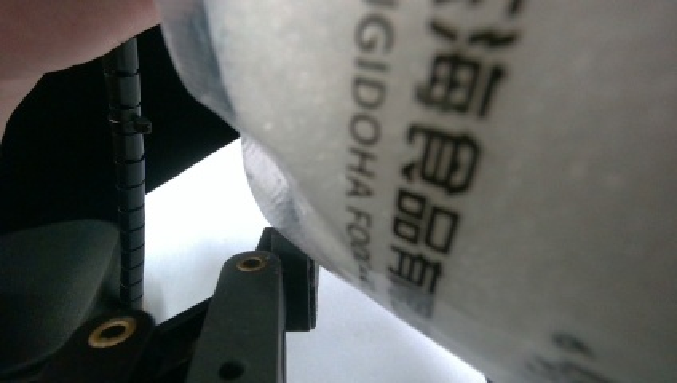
farther item, the spot at [176, 222] vs the spot at [366, 311]:
the spot at [176, 222]
straight-line distance the spot at [179, 251] to the spot at [243, 238]:
5.8 cm
3D dist the spot at [243, 208] to the spot at [176, 222]:
6.6 cm
distance the spot at [163, 289] to the spot at [366, 311]:
15.9 cm
camera range to the spot at [184, 235]:
29.3 cm
camera range to the spot at [163, 289]:
26.1 cm
the spot at [179, 251] distance from lens:
28.2 cm
the spot at [243, 238] depth value:
27.1 cm
